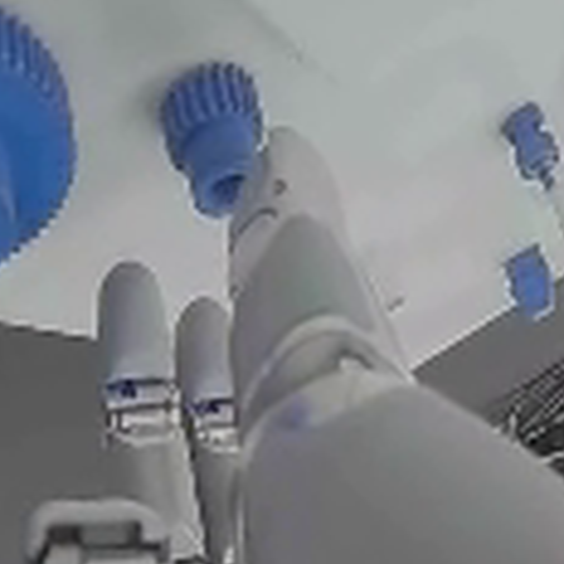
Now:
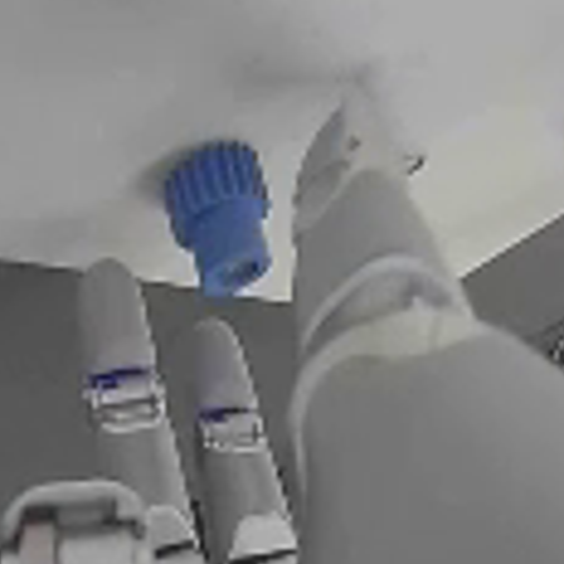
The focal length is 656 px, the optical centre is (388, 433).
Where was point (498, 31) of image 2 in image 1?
[444, 225]
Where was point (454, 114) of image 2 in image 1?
[419, 266]
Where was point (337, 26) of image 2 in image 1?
[355, 233]
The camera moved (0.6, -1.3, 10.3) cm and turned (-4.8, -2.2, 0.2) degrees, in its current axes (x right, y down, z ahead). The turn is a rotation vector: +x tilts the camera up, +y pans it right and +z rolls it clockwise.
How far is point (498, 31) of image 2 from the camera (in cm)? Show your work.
Same point in image 1: (444, 225)
Lens distortion: too large to triangulate
Depth: about 12.9 cm
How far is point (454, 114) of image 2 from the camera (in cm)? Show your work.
Same point in image 1: (419, 266)
Lens distortion: too large to triangulate
Depth: about 15.4 cm
